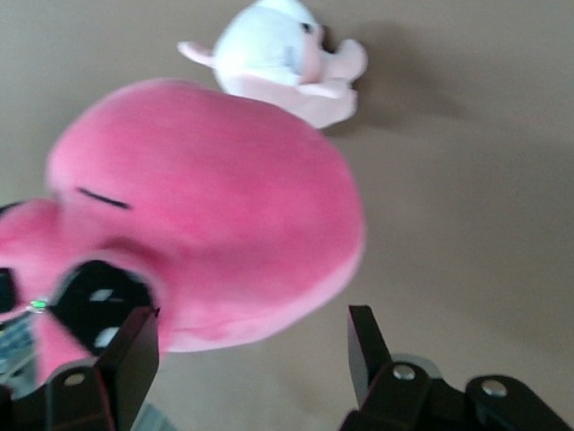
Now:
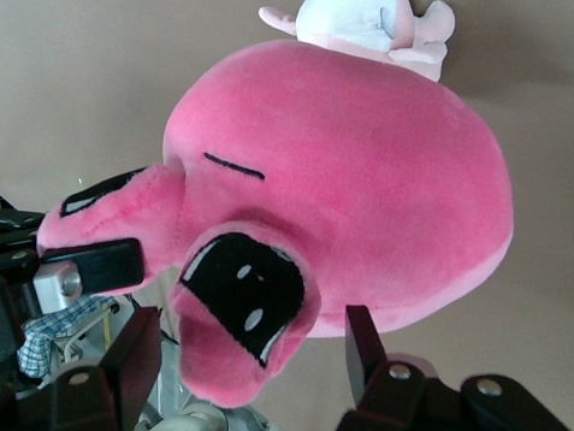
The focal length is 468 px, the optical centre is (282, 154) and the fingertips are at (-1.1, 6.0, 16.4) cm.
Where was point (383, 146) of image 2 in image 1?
[237, 177]
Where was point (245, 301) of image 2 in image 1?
[99, 321]
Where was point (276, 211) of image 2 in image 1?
[139, 238]
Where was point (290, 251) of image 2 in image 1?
[144, 274]
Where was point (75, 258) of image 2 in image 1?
out of view
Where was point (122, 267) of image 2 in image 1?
out of view
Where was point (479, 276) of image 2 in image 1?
[330, 287]
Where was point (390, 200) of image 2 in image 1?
[241, 225]
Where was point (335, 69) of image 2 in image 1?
[202, 107]
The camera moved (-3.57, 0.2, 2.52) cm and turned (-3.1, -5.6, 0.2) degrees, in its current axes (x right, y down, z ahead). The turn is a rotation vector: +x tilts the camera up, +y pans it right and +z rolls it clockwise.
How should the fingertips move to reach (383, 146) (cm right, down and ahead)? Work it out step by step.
In image 1: (237, 177)
Lens distortion: small
Without the rotation = (237, 177) rotated by (3.1, 5.6, -0.2) degrees = (283, 152)
Shift in x = 283 - 383 = -100 px
Pixels from centre = 283 - 282 = 1 px
Depth = (focal length * move right - pixels from centre * move ahead) / shift = (468 * (-3.57) - 1 * 2.52) / (-100) = (-1670.76 - 2.52) / (-100) = -1673.28 / (-100) = 16.7 cm
Right of the camera = (x - centre x) * depth / focal length = (383 - 282) * 16.7 / 468 = 3.6 cm
Down from the camera = (y - centre y) * depth / focal length = (146 - 154) * 16.7 / 468 = -0.3 cm
From the fingertips = (right, down, depth) - fingertips = (3.6, -0.3, 16.7) - (-1.1, 6.0, 16.4) = (4.7, -6.3, 0.3) cm
Is that point where the fingertips would close? no
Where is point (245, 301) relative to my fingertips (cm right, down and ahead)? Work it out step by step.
In image 1: (99, 321)
Lens distortion: small
Without the rotation = (99, 321) rotated by (3.1, 5.6, -0.2) degrees = (153, 289)
Shift in x = 153 - 245 = -92 px
Pixels from centre = 153 - 282 = -129 px
Depth = (focal length * move right - pixels from centre * move ahead) / shift = (468 * (-3.57) - (-129) * 2.52) / (-92) = (-1670.76 - (-325.08)) / (-92) = -1345.68 / (-92) = 14.6 cm
Right of the camera = (x - centre x) * depth / focal length = (245 - 282) * 14.6 / 468 = -1.2 cm
Down from the camera = (y - centre y) * depth / focal length = (301 - 154) * 14.6 / 468 = 4.6 cm
From the fingertips = (right, down, depth) - fingertips = (-1.2, 4.6, 14.6) - (-1.1, 6.0, 16.4) = (-0.1, -1.4, -1.8) cm
Is that point where the fingertips would close? maybe
